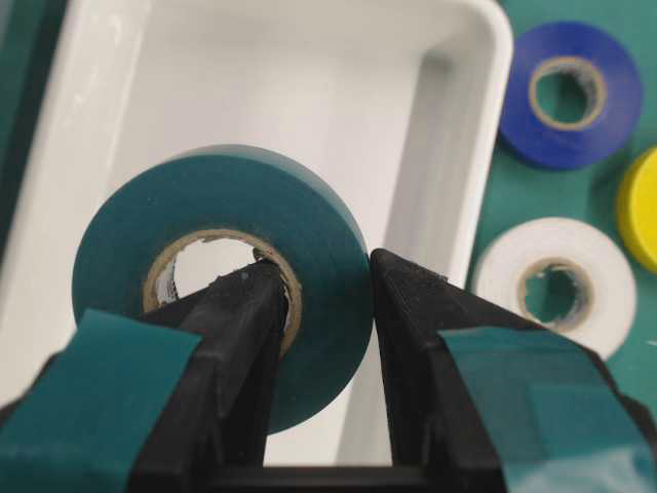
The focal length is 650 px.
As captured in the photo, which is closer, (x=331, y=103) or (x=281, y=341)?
(x=281, y=341)

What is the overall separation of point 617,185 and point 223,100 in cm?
21.8

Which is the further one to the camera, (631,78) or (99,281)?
(631,78)

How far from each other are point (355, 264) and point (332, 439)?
0.742ft

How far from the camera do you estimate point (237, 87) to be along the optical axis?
365 millimetres

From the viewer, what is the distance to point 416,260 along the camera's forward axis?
1.146ft

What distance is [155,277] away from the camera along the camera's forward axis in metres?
0.150

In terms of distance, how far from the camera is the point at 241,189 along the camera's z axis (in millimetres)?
143

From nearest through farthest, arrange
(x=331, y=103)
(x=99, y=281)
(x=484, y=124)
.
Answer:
1. (x=99, y=281)
2. (x=484, y=124)
3. (x=331, y=103)

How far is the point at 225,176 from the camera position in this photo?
0.142 metres

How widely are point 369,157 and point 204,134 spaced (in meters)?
0.092

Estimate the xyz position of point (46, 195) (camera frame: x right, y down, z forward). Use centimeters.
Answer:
(-13.8, -2.4, 33.0)

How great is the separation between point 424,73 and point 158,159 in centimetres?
15.5

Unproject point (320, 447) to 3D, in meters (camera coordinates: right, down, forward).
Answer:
(0.001, 0.110, 0.351)

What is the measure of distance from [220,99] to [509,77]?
0.156 m

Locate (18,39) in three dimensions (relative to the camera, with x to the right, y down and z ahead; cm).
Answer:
(-17.2, -11.7, 37.4)

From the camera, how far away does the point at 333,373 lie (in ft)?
0.512

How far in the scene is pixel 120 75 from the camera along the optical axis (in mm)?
363

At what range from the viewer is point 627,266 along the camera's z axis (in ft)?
1.060

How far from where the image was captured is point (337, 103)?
1.186 ft

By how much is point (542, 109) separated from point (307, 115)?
0.126m

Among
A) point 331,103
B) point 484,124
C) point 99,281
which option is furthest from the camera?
point 331,103

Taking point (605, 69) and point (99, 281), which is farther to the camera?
point (605, 69)
